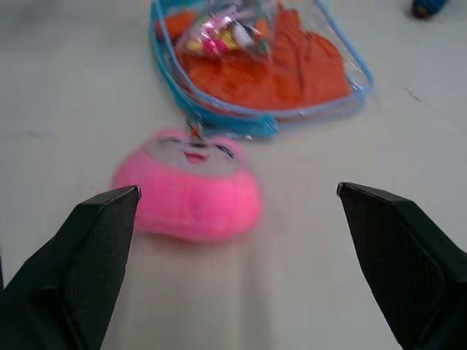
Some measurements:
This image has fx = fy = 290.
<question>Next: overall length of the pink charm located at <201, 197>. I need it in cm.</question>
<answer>8.9 cm</answer>
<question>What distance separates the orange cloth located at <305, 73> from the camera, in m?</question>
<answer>0.288 m</answer>
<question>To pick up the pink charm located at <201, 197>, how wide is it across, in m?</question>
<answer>0.063 m</answer>
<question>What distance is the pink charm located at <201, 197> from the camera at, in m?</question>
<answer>0.164 m</answer>
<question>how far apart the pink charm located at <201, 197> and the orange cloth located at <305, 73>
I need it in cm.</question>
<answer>19.2 cm</answer>
